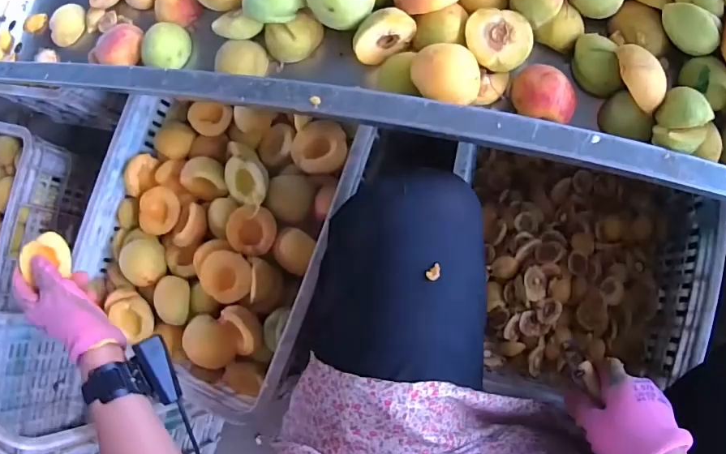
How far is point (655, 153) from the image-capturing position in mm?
359

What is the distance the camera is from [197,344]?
1.989 feet

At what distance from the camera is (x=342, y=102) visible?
41.0cm

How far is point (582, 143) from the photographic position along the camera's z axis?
14.64 inches

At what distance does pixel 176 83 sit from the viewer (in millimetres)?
441

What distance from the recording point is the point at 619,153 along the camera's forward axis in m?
0.37

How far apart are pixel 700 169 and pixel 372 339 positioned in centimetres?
31.6

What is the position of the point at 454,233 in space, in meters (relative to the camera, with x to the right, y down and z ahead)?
(0.075, 0.006, 0.404)

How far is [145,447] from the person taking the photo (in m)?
0.38

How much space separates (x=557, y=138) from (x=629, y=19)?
0.527ft

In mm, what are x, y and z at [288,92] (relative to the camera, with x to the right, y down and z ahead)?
(-63, -117, 421)

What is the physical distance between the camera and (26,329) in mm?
687

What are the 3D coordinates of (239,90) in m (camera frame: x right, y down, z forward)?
(-0.108, -0.122, 0.425)

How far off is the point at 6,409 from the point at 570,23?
998 mm

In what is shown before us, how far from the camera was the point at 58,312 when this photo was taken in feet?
1.39

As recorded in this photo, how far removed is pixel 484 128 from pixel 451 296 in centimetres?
13.8

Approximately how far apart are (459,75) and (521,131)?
2.82 inches
